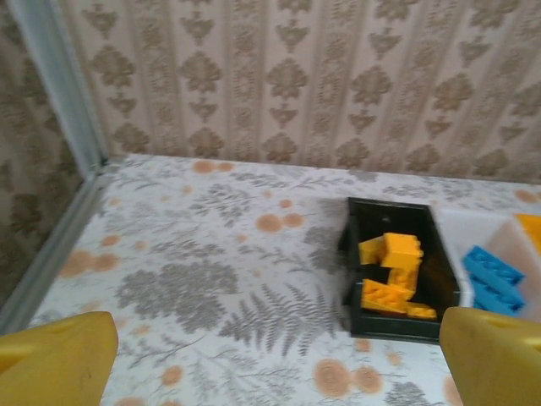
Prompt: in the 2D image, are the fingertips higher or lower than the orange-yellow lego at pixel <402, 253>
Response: lower

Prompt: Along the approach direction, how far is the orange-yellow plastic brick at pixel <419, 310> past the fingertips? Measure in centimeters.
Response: 23.4

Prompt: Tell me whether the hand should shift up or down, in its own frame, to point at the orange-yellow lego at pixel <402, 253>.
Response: down

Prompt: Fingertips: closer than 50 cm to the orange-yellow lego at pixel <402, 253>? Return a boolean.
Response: true

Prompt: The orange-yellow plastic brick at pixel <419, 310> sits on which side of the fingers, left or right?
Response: right

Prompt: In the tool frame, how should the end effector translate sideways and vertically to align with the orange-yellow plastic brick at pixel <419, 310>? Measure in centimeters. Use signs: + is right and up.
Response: 17.6, -22.0

